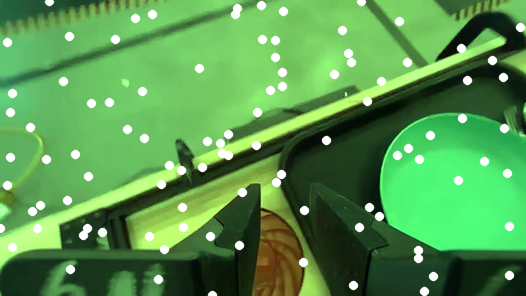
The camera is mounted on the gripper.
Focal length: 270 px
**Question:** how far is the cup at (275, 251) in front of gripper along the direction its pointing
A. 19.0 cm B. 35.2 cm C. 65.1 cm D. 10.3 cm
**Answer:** A

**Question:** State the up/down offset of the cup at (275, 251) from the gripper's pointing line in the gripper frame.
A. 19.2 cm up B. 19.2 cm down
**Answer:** B

